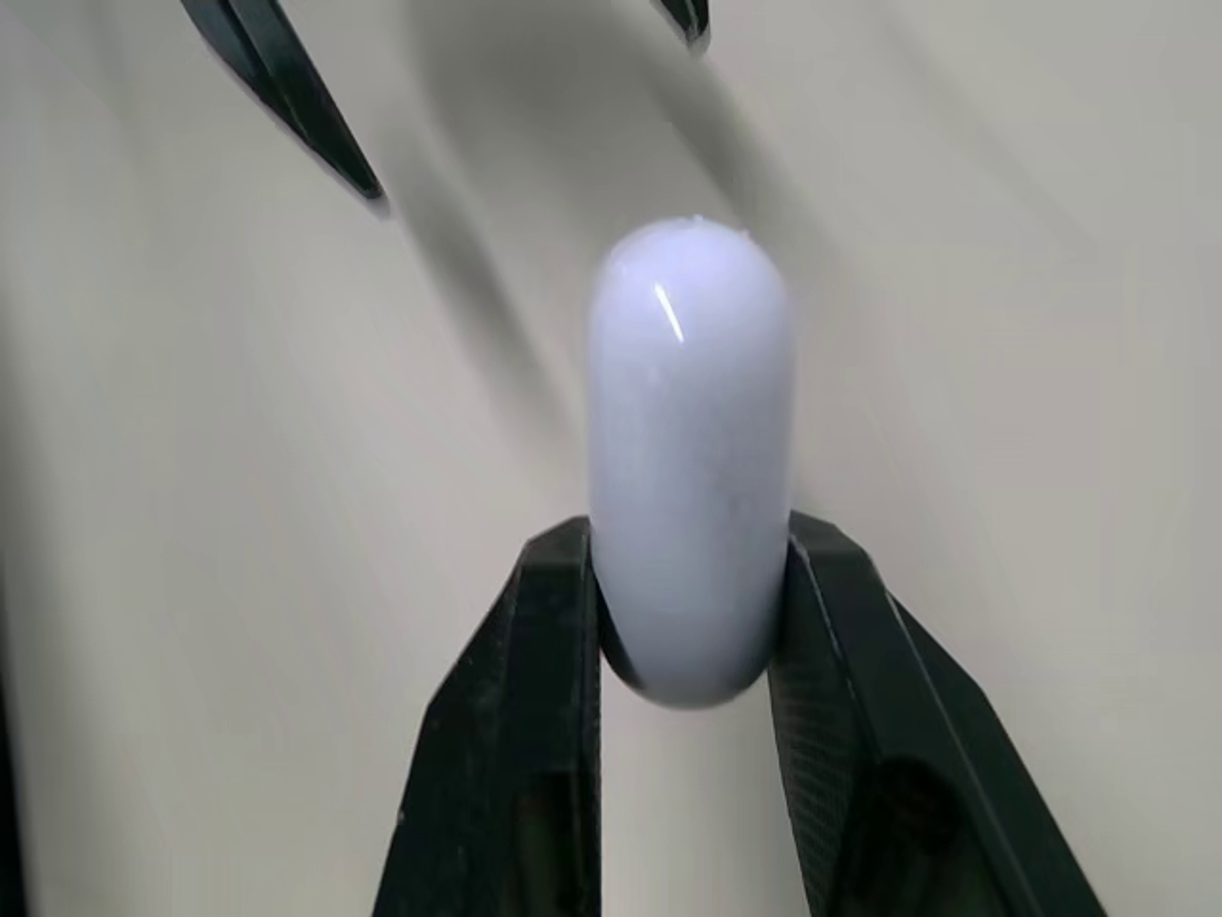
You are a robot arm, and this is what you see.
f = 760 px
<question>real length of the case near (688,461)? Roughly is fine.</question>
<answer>About 5 cm.</answer>
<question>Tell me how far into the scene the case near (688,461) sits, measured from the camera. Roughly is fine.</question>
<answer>About 7 cm from the camera.</answer>
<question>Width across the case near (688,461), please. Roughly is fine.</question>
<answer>I'd say 2 cm.</answer>
